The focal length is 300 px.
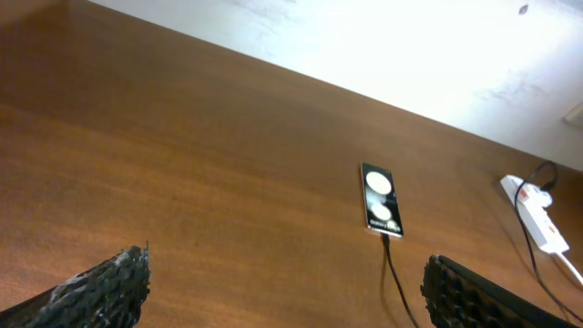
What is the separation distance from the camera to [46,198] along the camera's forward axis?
1.239ft

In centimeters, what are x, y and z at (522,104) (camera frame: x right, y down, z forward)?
(67.3, -17.6, 85.5)

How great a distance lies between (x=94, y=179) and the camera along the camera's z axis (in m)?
0.42

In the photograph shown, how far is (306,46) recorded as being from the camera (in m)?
0.78

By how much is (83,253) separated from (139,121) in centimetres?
24.8

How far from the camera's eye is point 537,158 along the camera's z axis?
968mm

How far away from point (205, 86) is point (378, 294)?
20.85 inches

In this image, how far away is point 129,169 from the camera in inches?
17.60

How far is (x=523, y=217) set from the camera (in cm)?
69.1

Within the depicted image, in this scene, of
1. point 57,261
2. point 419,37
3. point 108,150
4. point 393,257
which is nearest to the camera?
point 57,261

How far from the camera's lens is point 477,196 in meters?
0.70

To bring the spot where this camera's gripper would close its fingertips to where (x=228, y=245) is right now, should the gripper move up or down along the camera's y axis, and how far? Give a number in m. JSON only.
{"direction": "down", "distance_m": 0.080}

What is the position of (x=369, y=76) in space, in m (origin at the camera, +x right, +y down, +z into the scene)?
(0.216, -0.248, 0.827)

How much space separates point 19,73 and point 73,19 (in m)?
0.23

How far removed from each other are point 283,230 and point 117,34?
59.7 centimetres

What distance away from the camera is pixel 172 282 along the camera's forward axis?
0.36 metres

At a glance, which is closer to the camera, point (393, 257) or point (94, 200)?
point (94, 200)

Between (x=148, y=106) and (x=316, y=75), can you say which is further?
(x=316, y=75)

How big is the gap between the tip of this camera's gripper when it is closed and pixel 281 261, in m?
0.35

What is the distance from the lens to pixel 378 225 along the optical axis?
530 mm

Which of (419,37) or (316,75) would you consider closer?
(419,37)

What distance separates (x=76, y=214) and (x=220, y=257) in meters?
0.19

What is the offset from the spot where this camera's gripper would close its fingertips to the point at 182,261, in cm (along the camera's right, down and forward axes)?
(-14.1, 9.1, 28.6)

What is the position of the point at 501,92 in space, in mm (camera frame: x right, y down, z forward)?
(595, -205, 833)

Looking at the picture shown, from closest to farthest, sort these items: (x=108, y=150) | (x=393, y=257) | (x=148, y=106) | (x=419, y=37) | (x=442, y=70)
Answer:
(x=108, y=150)
(x=393, y=257)
(x=148, y=106)
(x=419, y=37)
(x=442, y=70)

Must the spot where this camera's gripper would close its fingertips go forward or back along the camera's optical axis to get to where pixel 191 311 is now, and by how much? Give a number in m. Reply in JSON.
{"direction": "forward", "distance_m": 0.251}

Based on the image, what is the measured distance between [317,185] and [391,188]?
16.9 cm
